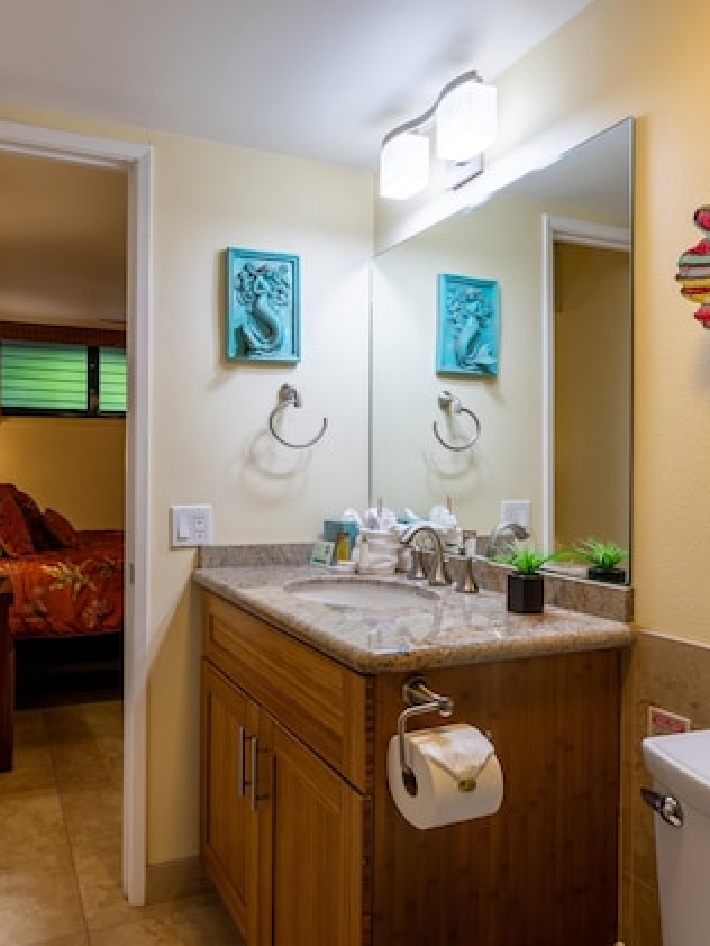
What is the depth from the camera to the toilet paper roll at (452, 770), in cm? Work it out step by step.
Edges: (387, 778), (503, 778)
True size parallel to the image plane: about 18.4 cm
Size in pixels = 503 - 387 = 116 px
Focal length: about 670 px
Depth = focal length * true size / size in pixels = 670 * 18.4 / 116 = 106.3 cm
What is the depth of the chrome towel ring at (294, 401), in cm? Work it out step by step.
Edges: (277, 392), (324, 437)
True size parallel to the image plane: about 20.6 cm
Size in pixels = sqrt((324 - 277)^2 + (437 - 392)^2) = 65 px
Depth = focal length * true size / size in pixels = 670 * 20.6 / 65 = 212.3 cm
